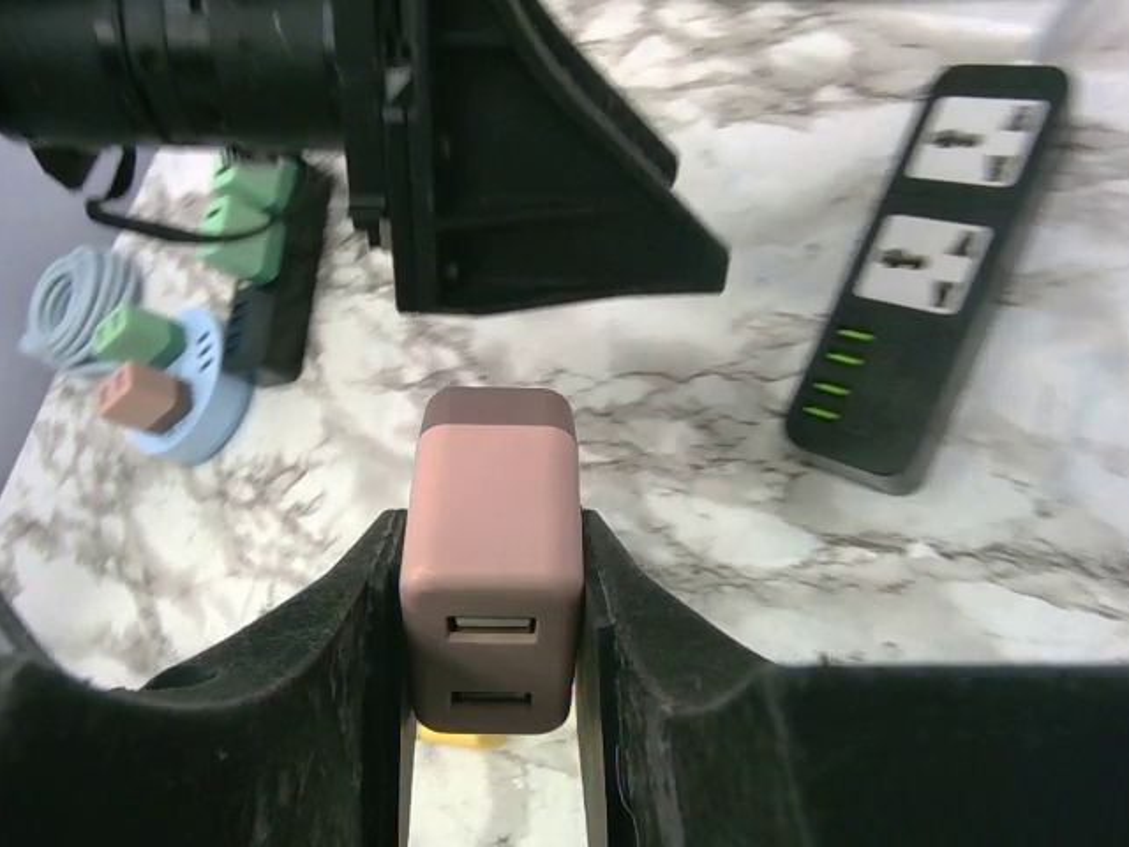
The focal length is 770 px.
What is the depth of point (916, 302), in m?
0.271
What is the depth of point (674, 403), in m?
0.347
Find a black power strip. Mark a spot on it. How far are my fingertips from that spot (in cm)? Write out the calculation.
Where the fingertips would meet: pixel (497, 525), depth ~ 14.9 cm
Black power strip: pixel (953, 219), depth ~ 27.0 cm
Ahead = object depth - fingertip depth = 27.0 - 14.9 = 12.1 cm
Right of the fingertips ~ 15.8 cm
Down from the fingertips ~ -9.3 cm
Distance = sqrt(ahead**2 + right**2 + down**2) = sqrt(12.1**2 + 15.8**2 + (-9.3)**2) = 22.0 cm
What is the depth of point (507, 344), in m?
0.412
